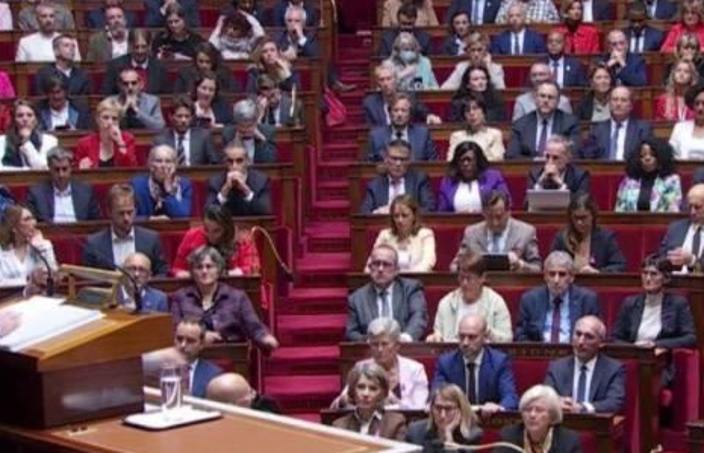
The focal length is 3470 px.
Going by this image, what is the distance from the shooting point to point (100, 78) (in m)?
15.1

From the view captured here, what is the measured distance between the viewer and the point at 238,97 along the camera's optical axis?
45.9ft

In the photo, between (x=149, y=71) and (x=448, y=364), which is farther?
(x=149, y=71)

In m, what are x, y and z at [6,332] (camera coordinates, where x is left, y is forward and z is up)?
(0.42, 4.25, -0.13)

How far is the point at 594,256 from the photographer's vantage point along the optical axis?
11.0 metres

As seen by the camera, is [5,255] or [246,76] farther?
[246,76]

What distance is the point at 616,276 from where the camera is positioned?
34.6 ft

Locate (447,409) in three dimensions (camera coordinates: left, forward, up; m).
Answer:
(-0.24, 8.68, -0.46)

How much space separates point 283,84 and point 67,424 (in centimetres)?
994

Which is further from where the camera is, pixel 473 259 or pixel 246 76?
pixel 246 76

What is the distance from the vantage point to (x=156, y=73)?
47.7ft

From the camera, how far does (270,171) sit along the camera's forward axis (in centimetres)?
1233

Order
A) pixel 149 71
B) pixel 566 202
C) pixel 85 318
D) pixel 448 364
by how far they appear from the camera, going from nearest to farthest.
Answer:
pixel 85 318 → pixel 448 364 → pixel 566 202 → pixel 149 71

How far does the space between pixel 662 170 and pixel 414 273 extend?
1.31m

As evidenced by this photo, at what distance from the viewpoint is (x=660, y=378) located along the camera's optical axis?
991 cm

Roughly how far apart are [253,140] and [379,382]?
4191 millimetres

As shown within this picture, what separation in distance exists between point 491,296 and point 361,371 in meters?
1.76

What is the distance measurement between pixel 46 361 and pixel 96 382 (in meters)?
0.17

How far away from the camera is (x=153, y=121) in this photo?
13511mm

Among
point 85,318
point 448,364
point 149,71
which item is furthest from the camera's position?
point 149,71

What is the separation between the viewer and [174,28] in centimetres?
1504

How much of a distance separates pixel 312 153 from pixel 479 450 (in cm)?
515

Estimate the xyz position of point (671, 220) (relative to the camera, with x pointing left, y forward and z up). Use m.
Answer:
(-1.04, 11.31, 0.02)
